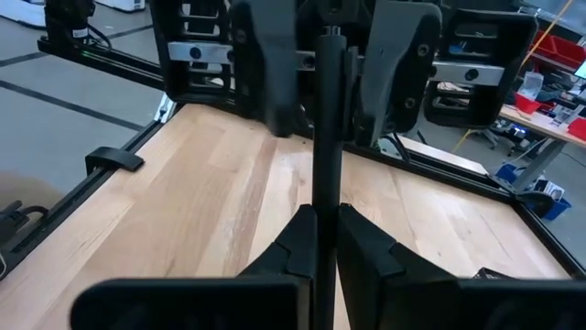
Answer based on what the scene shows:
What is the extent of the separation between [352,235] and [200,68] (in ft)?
0.425

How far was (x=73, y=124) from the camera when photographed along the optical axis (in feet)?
5.462

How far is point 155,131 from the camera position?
454 mm

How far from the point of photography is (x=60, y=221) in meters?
0.287

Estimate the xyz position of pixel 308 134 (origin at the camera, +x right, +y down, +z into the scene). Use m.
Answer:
(0.027, -0.064, 0.600)

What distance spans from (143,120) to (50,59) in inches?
39.33

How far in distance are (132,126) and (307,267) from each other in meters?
2.051

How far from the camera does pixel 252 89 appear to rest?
0.469ft

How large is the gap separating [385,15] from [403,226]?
0.398 metres

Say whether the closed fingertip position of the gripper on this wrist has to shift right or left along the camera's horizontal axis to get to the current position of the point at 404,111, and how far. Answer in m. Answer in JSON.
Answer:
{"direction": "right", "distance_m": 0.044}

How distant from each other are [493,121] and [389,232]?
1.024 feet

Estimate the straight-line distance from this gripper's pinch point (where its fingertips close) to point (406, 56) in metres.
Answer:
0.080

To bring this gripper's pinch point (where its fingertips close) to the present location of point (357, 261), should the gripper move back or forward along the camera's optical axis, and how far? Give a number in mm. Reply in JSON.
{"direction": "back", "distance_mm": 38}

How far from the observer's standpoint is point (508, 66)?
0.465 ft

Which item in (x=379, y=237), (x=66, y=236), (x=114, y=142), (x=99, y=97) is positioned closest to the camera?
(x=379, y=237)

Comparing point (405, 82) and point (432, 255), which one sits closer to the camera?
point (405, 82)

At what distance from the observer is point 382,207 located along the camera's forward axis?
1.601ft

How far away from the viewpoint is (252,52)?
13.2 centimetres

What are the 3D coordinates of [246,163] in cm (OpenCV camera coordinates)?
(-7.5, -0.3, 46.6)

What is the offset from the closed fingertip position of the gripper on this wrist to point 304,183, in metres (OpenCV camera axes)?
(0.005, 0.010, 0.362)

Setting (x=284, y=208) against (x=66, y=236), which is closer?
(x=66, y=236)

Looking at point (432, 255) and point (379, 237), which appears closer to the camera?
point (379, 237)

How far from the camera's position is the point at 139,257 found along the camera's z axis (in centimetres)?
28.4

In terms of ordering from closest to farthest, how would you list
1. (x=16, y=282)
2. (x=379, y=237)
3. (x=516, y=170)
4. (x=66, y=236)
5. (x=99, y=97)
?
(x=379, y=237)
(x=16, y=282)
(x=66, y=236)
(x=99, y=97)
(x=516, y=170)

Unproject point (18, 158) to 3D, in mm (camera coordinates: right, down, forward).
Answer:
(-1283, -36, 1358)

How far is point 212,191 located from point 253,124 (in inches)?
8.70

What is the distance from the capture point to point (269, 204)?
40.4 cm
